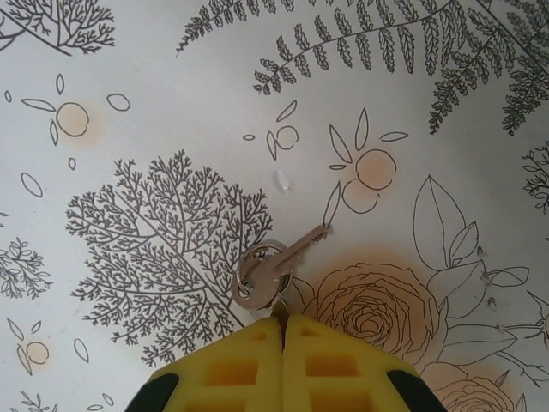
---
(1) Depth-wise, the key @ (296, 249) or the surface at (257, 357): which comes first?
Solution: surface at (257, 357)
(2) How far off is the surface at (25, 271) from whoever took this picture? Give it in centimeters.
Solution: 9.7
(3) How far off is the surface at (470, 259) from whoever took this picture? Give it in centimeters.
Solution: 8.9
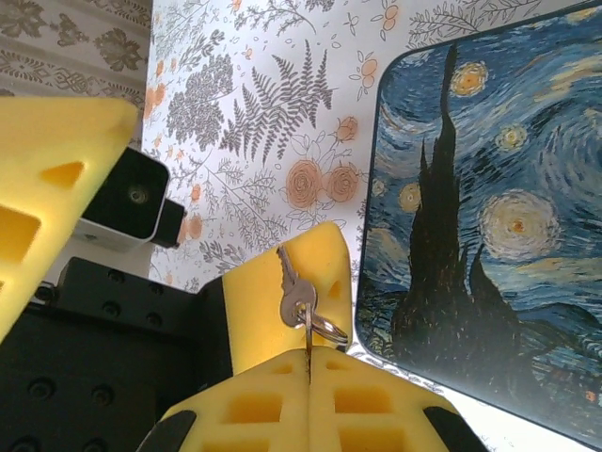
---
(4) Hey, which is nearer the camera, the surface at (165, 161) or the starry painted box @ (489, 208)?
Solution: starry painted box @ (489, 208)
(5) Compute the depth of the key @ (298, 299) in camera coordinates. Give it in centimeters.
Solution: 11.0
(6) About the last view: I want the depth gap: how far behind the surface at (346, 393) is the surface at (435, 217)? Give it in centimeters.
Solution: 6.8
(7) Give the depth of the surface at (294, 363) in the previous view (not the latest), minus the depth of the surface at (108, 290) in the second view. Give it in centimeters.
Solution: -6.2
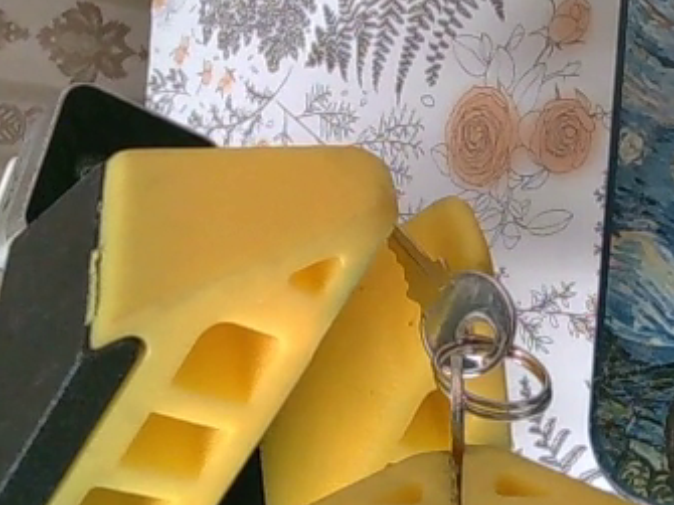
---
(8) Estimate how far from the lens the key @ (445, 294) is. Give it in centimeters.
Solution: 11.3
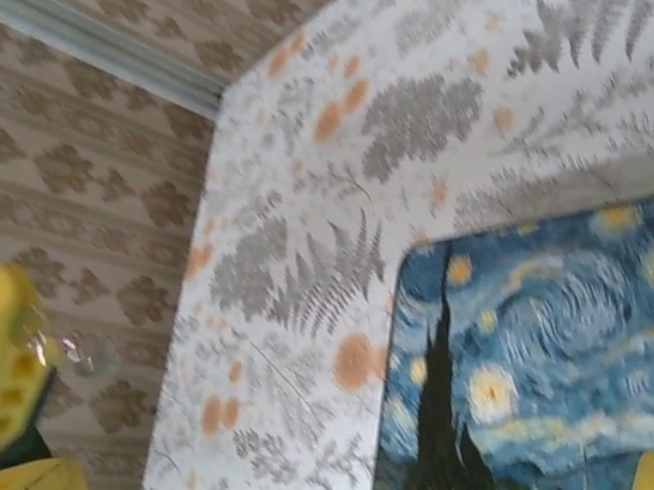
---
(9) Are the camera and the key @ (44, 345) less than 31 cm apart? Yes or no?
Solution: yes
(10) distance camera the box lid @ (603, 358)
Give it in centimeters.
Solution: 17.2
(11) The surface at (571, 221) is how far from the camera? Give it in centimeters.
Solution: 19.7
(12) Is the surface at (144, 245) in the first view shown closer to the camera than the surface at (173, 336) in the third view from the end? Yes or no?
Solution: yes
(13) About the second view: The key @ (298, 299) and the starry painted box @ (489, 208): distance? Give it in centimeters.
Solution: 7.2
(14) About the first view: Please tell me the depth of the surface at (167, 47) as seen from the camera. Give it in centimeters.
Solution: 8.5
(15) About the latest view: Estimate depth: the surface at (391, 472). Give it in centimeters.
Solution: 23.2
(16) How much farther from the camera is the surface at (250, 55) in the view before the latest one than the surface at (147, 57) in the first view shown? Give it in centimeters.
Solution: 37.1
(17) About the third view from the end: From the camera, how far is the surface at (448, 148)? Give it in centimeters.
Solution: 13.6
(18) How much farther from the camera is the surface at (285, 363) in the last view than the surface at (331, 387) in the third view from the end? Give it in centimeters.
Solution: 39.0
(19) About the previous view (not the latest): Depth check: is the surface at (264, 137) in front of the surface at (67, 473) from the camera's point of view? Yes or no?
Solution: no
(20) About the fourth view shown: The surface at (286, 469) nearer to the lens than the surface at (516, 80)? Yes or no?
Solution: no
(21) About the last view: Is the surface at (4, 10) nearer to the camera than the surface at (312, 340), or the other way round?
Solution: surface at (312, 340)
